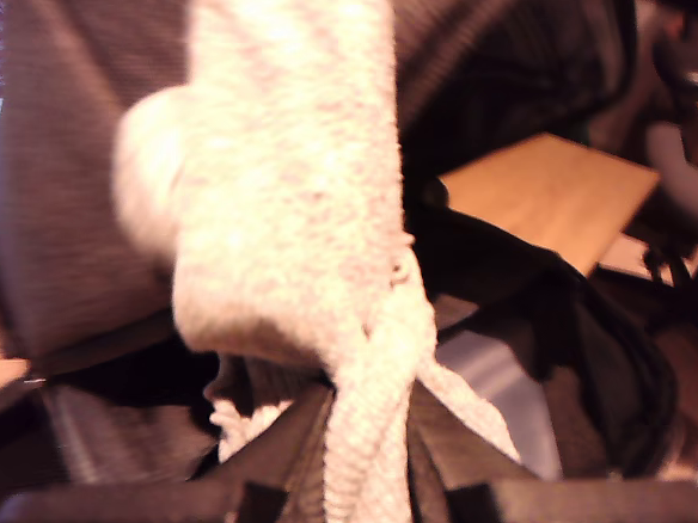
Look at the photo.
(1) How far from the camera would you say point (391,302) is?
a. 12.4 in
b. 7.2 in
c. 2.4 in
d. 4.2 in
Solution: d.
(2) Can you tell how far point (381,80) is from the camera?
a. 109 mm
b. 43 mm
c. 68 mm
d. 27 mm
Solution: a.
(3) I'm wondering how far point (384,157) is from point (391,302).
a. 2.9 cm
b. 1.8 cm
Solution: a.
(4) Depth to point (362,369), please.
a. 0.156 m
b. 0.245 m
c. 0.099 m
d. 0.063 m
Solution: c.
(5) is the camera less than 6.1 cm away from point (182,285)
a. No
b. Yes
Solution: a.
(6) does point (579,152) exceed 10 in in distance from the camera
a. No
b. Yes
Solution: b.
